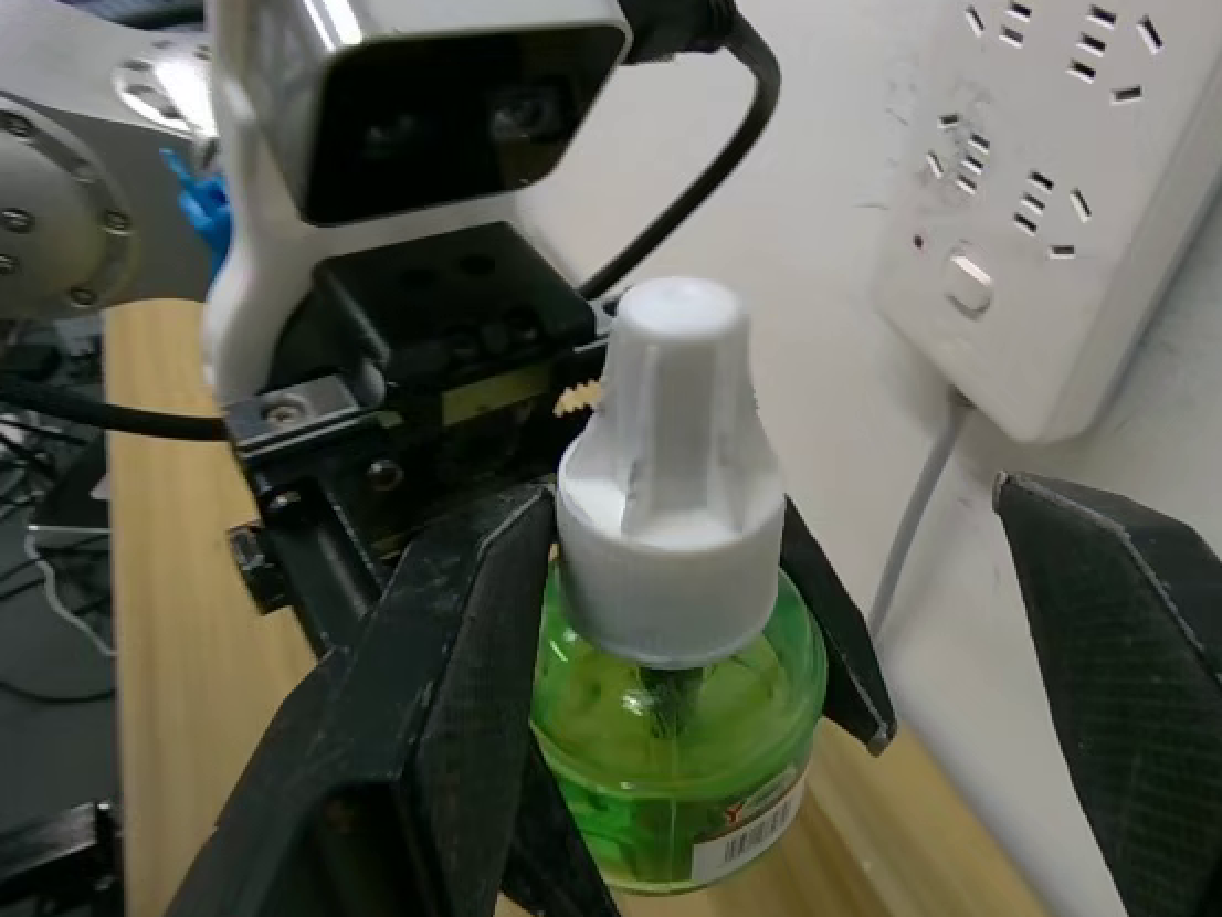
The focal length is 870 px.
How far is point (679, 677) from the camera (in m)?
0.110
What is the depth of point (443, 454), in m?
0.152
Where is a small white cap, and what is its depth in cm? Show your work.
Pixel: (670, 480)
Opposite edges: (670, 279), (670, 668)
Size in pixels = 668 − 279 = 389 px
Physical size ≈ 4.7 cm
Distance from the camera = focal length × physical size ÷ size in pixels = 870 × 4.7 ÷ 389 = 10.5 cm
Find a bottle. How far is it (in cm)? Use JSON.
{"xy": [679, 672], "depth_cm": 11.0}
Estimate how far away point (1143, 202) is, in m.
0.211
